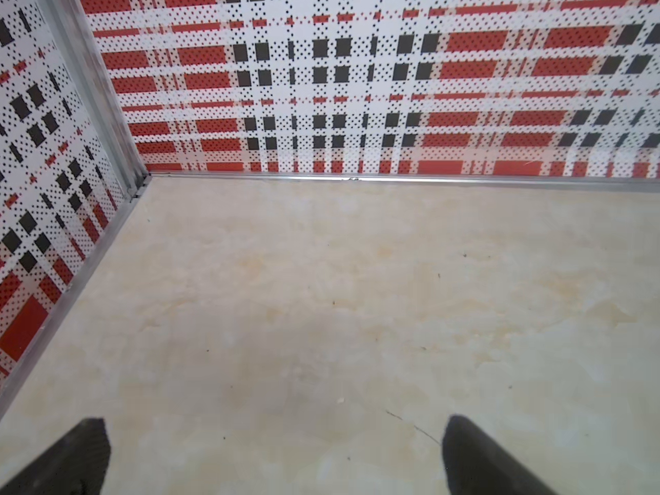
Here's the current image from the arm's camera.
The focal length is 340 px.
Tell me the distance from the viewpoint to the spot at pixel x=648, y=370. Use m. Answer: Approximately 0.370m.
How far apart, point to point, are the spot at pixel x=89, y=287 and the spot at pixel x=218, y=440 in m? Answer: Approximately 0.250m.
How far back from the lens is the spot at pixel x=642, y=214 in m? Answer: Approximately 0.513m.
Find the real distance, not the image one, between the spot at pixel x=307, y=62 and the spot at pixel x=642, y=214. Use m. Answer: Approximately 0.471m.
